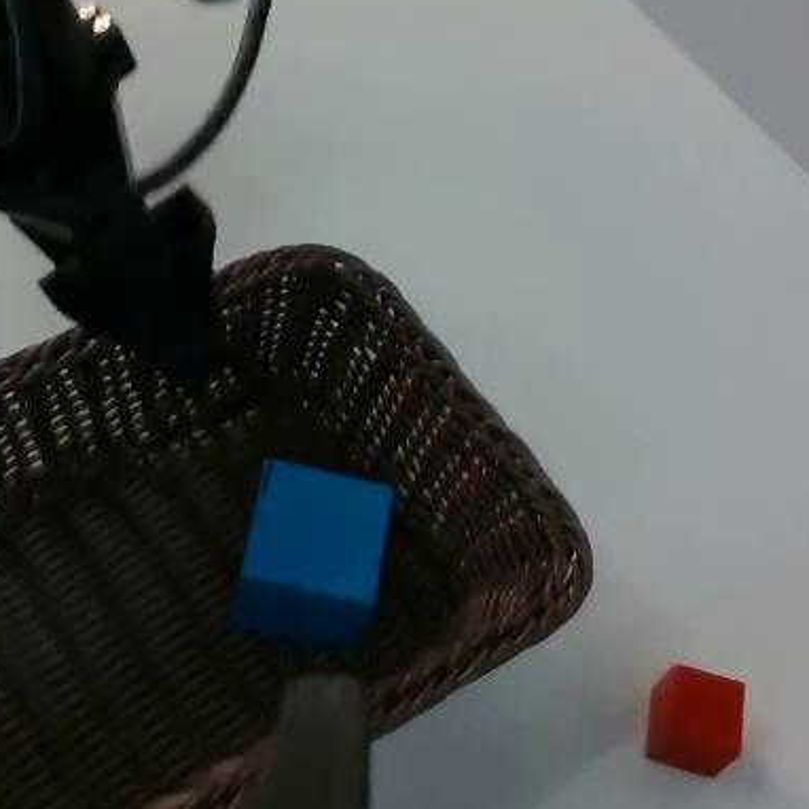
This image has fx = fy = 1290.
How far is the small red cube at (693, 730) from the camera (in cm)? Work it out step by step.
Physical size ≈ 3.9 cm
Opposite edges: (684, 770), (708, 674)
Size in the image = √((708 - 684)² + (770 - 674)²) = 99 px
Distance from the camera = focal length · physical size / size in the image = 1290 · 3.9 / 99 = 50.8 cm
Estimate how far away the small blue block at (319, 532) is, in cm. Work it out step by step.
Physical size ≈ 6.5 cm
Opposite edges: (295, 637), (333, 474)
Size in the image = √((333 - 295)² + (637 - 474)²) = 167 px
Distance from the camera = focal length · physical size / size in the image = 1290 · 6.5 / 167 = 50.2 cm
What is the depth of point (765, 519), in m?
0.583
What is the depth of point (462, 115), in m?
0.699
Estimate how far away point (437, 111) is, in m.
0.698
